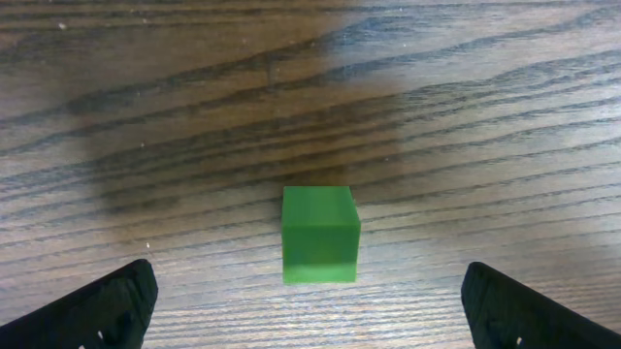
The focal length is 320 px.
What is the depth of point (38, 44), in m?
0.099
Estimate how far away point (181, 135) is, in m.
0.114
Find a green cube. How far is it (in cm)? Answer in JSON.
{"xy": [320, 236], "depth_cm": 10.4}
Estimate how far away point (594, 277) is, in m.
0.153
